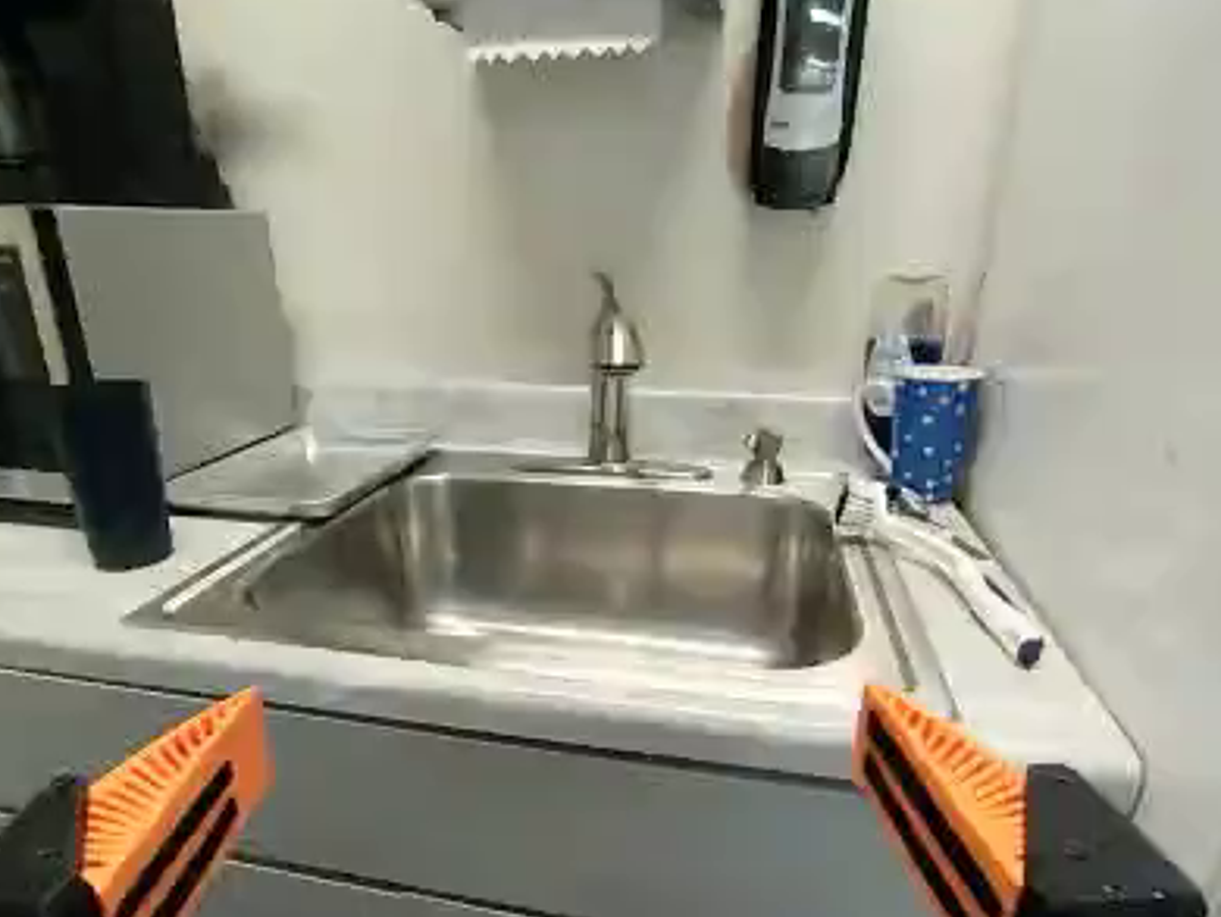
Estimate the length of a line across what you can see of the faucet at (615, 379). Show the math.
Actual size: about 21.1 cm
Endpoints: (612, 471), (618, 302)
Size in pixels = sqrt((618 - 612)^2 + (471 - 302)^2) = 169 px
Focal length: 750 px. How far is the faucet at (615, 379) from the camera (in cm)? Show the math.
Depth = focal length * actual size / size in pixels = 750 * 21.1 / 169 = 93.6 cm
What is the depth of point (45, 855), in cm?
11.7
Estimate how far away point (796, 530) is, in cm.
86.8
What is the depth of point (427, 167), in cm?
100.0
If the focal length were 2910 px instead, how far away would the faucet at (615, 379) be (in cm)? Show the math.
Depth = focal length * actual size / size in pixels = 2910 * 21.1 / 169 = 363.3 cm
